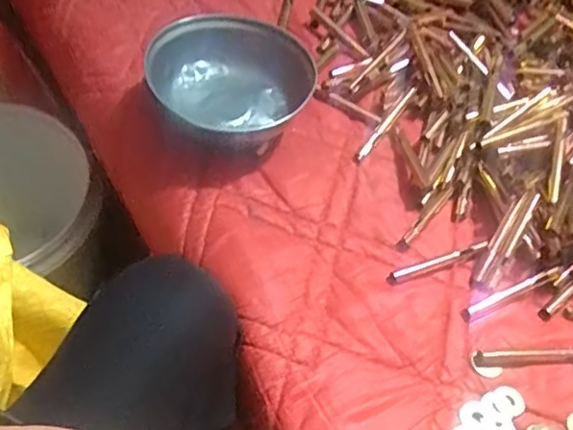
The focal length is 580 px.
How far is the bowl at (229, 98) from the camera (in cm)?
51.2
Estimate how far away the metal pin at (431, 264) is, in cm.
45.9
